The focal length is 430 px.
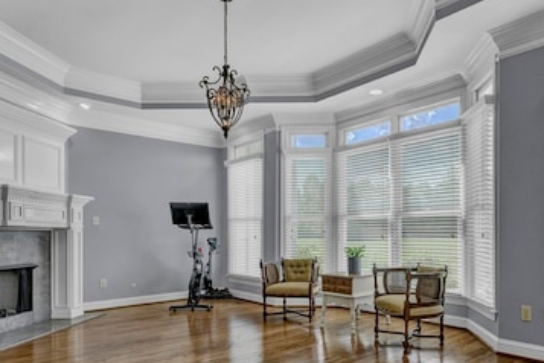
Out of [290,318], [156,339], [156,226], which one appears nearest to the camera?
[156,339]

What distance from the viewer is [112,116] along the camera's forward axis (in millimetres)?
6961

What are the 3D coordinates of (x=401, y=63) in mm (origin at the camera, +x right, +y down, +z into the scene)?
(1449, -1281, 4767)

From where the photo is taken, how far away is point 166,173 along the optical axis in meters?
7.46

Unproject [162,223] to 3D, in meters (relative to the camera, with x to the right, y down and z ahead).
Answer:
(-1.75, 0.73, 7.34)

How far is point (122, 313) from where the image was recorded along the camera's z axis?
6.26 meters

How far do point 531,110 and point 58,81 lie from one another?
5.39m

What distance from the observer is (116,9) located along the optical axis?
4456 millimetres

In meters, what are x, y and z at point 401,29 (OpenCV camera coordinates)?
(1.38, -1.56, 4.57)

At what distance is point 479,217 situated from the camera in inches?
171

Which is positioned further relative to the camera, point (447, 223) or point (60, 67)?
point (60, 67)

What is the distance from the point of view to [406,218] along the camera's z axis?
5359 mm

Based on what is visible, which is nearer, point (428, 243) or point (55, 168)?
point (428, 243)

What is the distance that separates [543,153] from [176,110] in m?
4.86

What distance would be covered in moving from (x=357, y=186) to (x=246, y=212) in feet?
7.14

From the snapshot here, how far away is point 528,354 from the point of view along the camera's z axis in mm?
3328

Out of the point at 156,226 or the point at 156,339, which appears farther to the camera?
the point at 156,226

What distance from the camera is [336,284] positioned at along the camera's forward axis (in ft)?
16.0

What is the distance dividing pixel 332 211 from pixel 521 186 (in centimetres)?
312

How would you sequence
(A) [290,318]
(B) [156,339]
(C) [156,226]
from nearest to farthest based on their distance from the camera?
(B) [156,339]
(A) [290,318]
(C) [156,226]

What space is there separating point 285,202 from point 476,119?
10.4 feet

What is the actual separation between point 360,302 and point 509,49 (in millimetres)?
2997

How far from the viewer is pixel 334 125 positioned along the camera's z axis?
21.6ft
